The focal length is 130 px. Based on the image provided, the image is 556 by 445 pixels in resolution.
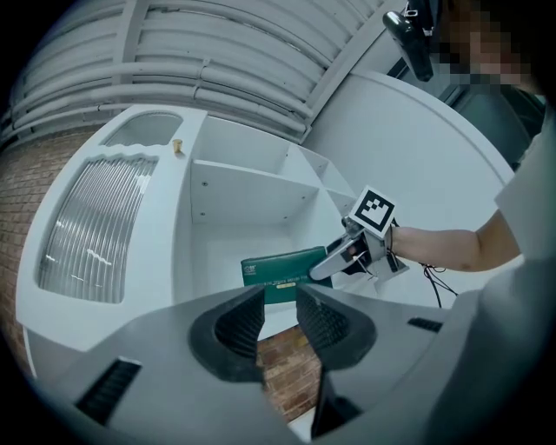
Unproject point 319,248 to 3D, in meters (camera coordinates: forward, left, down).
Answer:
(0.229, -0.072, 0.047)

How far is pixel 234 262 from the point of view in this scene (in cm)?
40.6

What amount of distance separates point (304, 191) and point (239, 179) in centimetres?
22.3

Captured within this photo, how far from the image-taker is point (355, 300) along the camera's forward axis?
71mm

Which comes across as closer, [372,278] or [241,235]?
[372,278]

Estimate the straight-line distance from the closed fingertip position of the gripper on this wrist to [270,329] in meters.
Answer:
0.099

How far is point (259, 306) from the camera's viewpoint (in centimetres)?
9.7

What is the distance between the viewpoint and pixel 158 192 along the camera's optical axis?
0.499 feet

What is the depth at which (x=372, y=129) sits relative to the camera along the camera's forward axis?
79.0 centimetres

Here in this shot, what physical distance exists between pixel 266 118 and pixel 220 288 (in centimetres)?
127.7

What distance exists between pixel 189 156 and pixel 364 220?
0.342m

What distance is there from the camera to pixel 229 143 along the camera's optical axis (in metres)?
0.501

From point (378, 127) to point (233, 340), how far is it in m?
1.343

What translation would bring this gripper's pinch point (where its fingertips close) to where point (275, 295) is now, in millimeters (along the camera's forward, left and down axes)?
(102, 14, 75)

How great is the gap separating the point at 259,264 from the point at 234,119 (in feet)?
4.030

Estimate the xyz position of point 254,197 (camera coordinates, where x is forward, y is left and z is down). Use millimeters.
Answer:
(395, 75, -75)

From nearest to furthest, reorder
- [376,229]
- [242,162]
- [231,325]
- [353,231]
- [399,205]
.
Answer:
[231,325], [376,229], [353,231], [242,162], [399,205]

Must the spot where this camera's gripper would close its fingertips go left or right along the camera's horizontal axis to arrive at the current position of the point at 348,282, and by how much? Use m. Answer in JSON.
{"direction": "right", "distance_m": 0.175}

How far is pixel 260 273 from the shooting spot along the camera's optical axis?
0.218 m

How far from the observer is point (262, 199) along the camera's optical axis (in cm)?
41.1

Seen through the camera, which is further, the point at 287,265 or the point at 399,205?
the point at 399,205

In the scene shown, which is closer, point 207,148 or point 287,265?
point 287,265

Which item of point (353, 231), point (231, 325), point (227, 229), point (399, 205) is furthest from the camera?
point (399, 205)

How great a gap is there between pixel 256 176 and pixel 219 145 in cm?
33.6

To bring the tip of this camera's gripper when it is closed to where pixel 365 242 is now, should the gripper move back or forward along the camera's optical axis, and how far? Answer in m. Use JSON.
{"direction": "forward", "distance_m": 0.076}

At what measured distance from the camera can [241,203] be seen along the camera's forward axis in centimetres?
39.9

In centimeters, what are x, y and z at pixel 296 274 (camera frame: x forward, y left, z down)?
(21.9, -3.0, 9.1)
